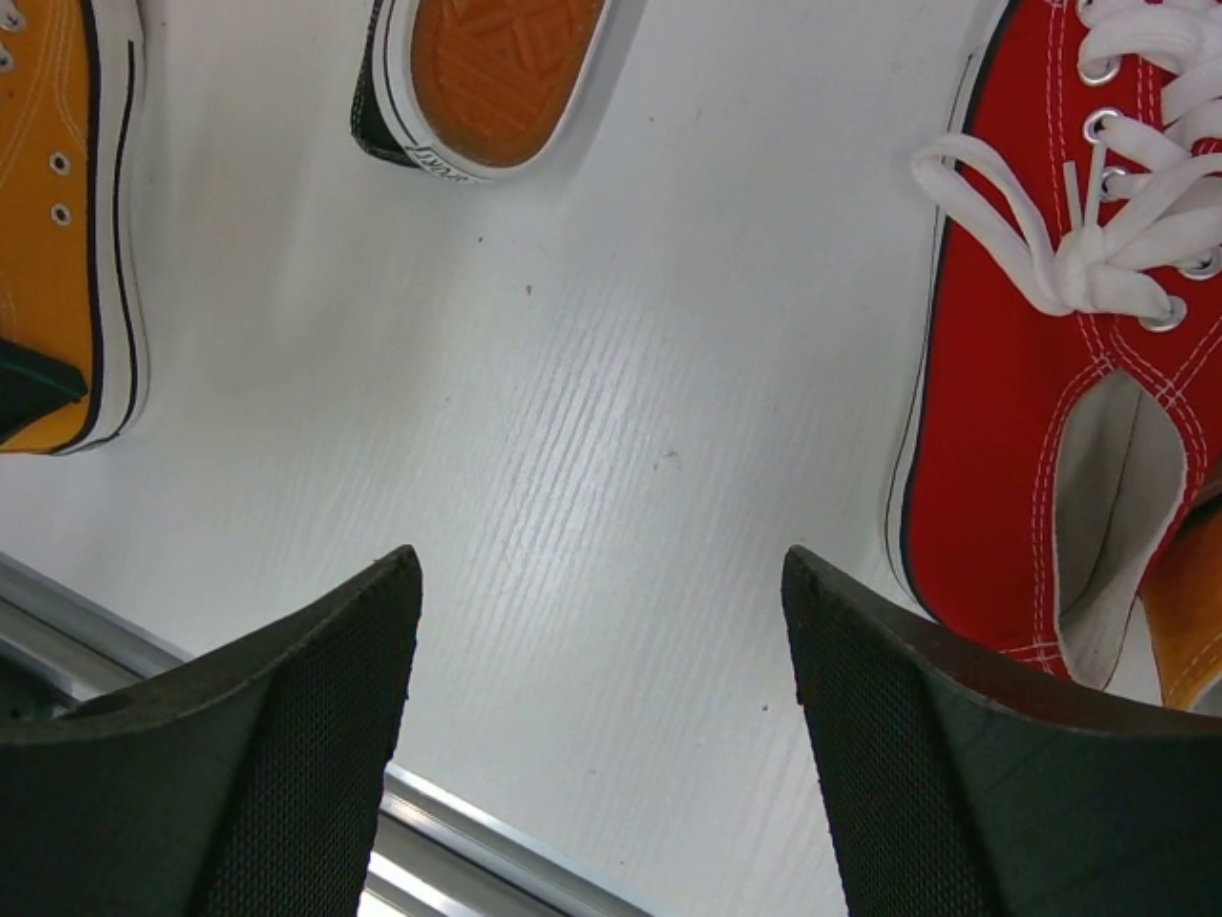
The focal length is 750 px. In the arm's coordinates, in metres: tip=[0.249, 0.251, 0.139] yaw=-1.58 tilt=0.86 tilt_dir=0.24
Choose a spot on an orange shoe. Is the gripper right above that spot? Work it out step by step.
Orange shoe: at (73, 373)
Going straight down, the gripper lands at: (698, 504)
Error right in the image ≈ -0.252 m
Error up in the image ≈ 0.052 m
Image right, in the arm's axes = (cos(yaw), sin(yaw)) = (cos(-1.58), sin(-1.58)) = (-0.009, -1.000)
Image up, in the arm's axes = (-sin(yaw), cos(yaw)) = (1.000, -0.009)
Move = error right × image right + error up × image up = -0.252 × (-0.009, -1.000) + 0.052 × (1.000, -0.009) = (0.054, 0.252) m
Target = tip + move = (0.249, 0.251) + (0.054, 0.252) = (0.303, 0.503) m
Length of the move = √(0.054² + 0.252²) = 0.258 m
Lined up (within 0.02 m)? 0.258 ≥ 0.02, so no
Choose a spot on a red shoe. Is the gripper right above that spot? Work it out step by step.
Red shoe: at (1028, 520)
Going straight down, the gripper lands at: (698, 504)
Error right in the image ≈ 0.096 m
Error up in the image ≈ 0.002 m
Image right, in the arm's axes = (cos(yaw), sin(yaw)) = (cos(-1.58), sin(-1.58)) = (-0.009, -1.000)
Image up, in the arm's axes = (-sin(yaw), cos(yaw)) = (1.000, -0.009)
Move = error right × image right + error up × image up = 0.096 × (-0.009, -1.000) + 0.002 × (1.000, -0.009) = (0.001, -0.096) m
Target = tip + move = (0.249, 0.251) + (0.001, -0.096) = (0.250, 0.155) m
Length of the move = √(0.001² + (-0.096)²) = 0.096 m
Lined up (within 0.02 m)? 0.096 ≥ 0.02, so no
